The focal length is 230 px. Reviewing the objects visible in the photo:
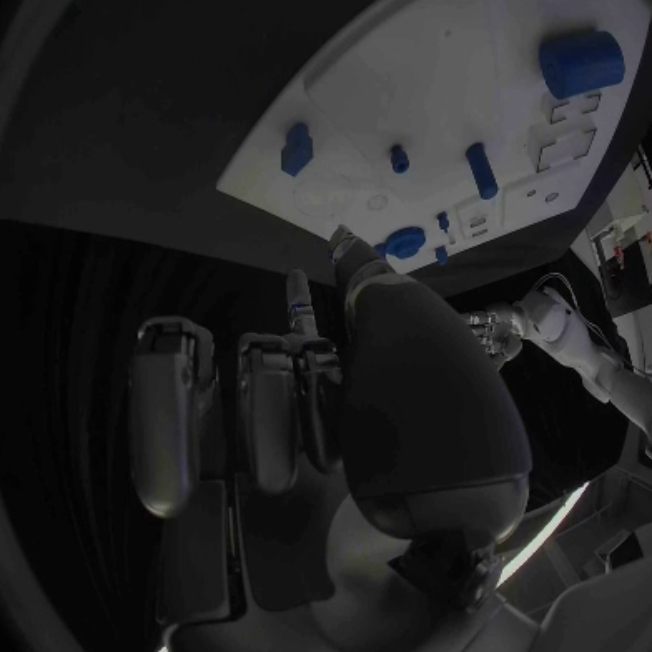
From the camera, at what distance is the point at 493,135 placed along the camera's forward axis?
121mm

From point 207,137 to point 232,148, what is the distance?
0.022 meters

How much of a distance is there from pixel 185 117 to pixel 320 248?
0.228 metres

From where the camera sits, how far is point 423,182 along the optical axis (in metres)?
0.179

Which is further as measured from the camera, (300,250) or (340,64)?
(300,250)

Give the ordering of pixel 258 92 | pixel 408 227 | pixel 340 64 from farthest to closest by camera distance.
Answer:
1. pixel 408 227
2. pixel 258 92
3. pixel 340 64

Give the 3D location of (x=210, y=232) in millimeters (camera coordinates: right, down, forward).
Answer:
(-140, -87, 239)

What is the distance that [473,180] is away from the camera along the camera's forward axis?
191 millimetres

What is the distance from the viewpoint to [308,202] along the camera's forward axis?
21.5cm

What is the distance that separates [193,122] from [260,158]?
58mm

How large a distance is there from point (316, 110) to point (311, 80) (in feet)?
0.094

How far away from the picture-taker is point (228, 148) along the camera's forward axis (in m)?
0.146

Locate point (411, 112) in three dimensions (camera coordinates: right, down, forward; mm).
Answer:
(54, -114, 113)

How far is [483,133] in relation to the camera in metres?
0.121

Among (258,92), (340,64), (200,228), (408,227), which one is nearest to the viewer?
(340,64)

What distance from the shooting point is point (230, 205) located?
0.206 metres

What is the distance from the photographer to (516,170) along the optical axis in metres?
0.167

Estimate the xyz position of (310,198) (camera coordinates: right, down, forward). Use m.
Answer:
(-0.017, -0.102, 0.211)

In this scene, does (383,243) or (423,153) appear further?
(383,243)

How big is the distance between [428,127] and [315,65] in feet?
0.282

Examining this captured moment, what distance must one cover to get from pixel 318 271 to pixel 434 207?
0.736 feet

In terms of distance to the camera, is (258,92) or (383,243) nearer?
(258,92)

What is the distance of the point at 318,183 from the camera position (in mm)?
192
